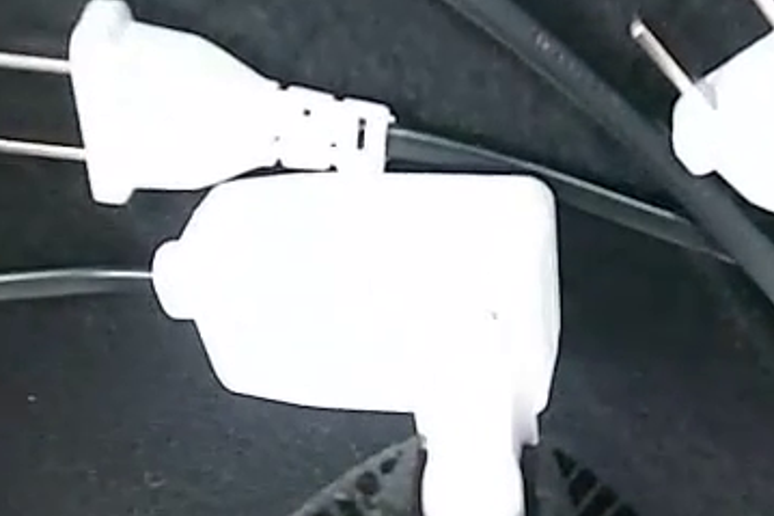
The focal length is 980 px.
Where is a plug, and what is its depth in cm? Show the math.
Pixel: (180, 117)
Opposite edges: (138, 189), (199, 36)
Span in pixels = √((199 − 138)² + (189 − 36)²) = 165 px
True span ≈ 2.3 cm
Depth = focal length × true span / span in pixels = 980 × 2.3 / 165 = 13.7 cm
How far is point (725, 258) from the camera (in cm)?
14.1
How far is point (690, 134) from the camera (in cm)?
12.6
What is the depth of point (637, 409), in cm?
16.2
